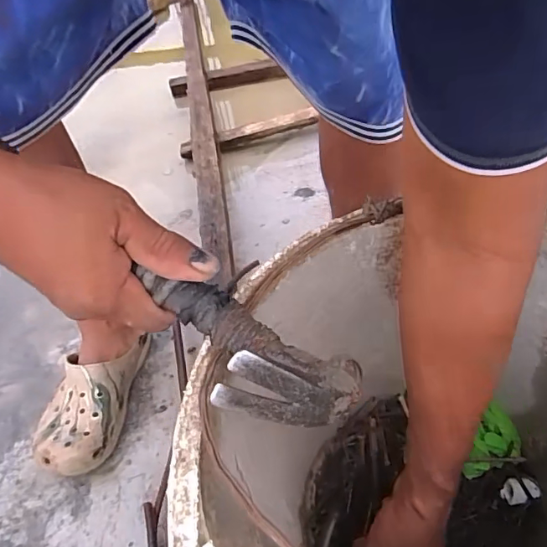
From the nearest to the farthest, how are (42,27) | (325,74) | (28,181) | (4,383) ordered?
(28,181) → (325,74) → (42,27) → (4,383)

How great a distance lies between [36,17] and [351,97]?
295 millimetres

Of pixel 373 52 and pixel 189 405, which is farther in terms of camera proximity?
pixel 373 52

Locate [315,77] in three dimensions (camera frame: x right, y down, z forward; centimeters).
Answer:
(4.3, -18.1, 46.1)

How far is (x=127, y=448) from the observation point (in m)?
0.706

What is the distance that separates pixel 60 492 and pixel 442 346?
24.10 inches

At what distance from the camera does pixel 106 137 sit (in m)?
1.447

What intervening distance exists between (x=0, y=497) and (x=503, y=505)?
0.655 m

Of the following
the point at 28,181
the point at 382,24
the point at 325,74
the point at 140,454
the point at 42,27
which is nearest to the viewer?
the point at 28,181

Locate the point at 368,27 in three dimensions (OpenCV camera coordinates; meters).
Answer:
(0.083, -0.205, 0.411)

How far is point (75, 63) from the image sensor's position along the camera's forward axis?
1.841ft

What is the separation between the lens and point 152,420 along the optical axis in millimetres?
732

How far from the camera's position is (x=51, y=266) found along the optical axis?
272 mm

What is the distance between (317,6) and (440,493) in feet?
1.340

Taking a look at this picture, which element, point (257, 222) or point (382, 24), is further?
point (257, 222)

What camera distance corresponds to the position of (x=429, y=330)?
11.29 inches

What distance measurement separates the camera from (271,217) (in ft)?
3.379

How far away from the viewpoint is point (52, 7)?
19.62 inches

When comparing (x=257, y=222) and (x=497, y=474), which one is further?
(x=257, y=222)

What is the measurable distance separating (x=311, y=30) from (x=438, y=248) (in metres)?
0.269

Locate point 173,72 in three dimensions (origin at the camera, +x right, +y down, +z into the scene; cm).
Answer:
(-27.9, -59.1, 154.2)

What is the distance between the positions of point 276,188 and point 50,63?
25.16 inches

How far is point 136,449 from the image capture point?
2.300 ft
